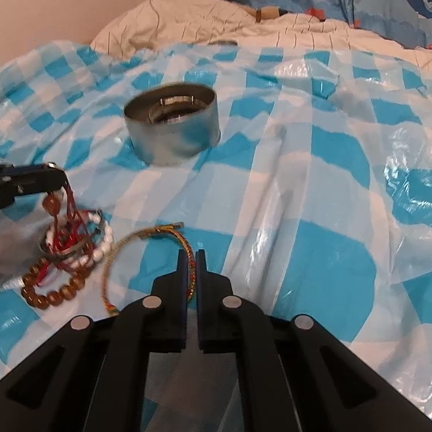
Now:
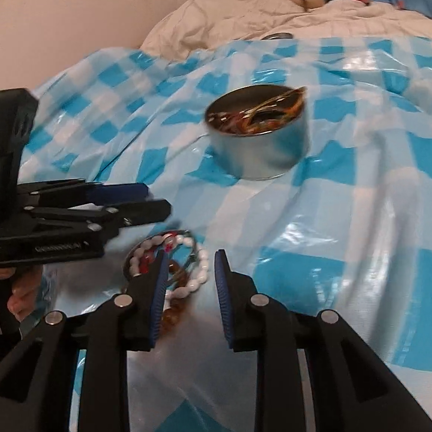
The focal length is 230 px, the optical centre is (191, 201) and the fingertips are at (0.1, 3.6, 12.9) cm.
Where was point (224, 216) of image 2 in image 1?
[130, 196]
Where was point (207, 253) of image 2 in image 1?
[111, 229]
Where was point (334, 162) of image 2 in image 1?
[236, 151]
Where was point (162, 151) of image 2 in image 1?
[88, 141]
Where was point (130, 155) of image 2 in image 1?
[61, 144]
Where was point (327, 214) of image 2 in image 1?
[219, 193]
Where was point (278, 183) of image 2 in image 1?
[181, 168]
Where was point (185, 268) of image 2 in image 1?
[91, 240]
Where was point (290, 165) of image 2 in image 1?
[195, 152]
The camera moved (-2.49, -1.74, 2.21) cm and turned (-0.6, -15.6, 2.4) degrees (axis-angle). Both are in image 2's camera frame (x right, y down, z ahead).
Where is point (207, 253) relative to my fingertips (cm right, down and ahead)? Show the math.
Match in image 1: (111, 229)
Lens distortion: too large to triangulate
Estimated depth ≈ 16.6 cm
Right of the camera = (x - centre x) * depth / focal length = (207 - 191) * 16.6 / 230 = 1.2 cm
Down from the camera = (y - centre y) * depth / focal length = (253 - 201) * 16.6 / 230 = 3.8 cm
From the fingertips = (right, down, depth) - fingertips = (1.2, 3.8, 16.6) - (0.1, 3.6, 12.9) = (1.1, 0.2, 3.7) cm
Between the fingers? no
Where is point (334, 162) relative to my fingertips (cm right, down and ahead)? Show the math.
Match in image 1: (236, 151)
Lens distortion: too large to triangulate
Estimated depth ≈ 15.1 cm
Right of the camera ≈ 11.0 cm
Down from the camera ≈ -3.0 cm
From the fingertips = (right, down, depth) - fingertips = (11.0, -3.0, 15.1) - (0.1, 3.6, 12.9) = (10.9, -6.6, 2.2) cm
Between the fingers? no
